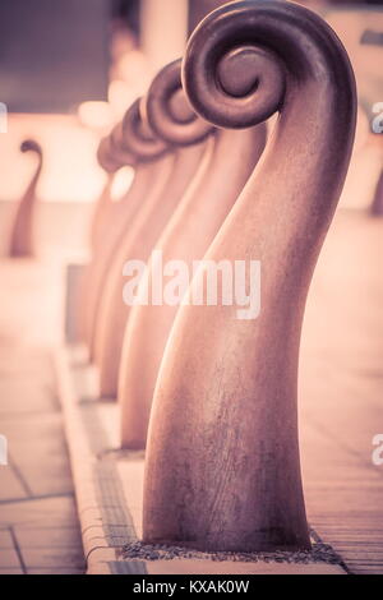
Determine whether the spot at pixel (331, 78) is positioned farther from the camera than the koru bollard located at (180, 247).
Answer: no
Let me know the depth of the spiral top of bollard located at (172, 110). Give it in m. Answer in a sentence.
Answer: I'd say 3.20 m.
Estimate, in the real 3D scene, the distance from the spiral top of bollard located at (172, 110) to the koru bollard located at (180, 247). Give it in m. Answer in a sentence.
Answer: I'd say 0.33 m.
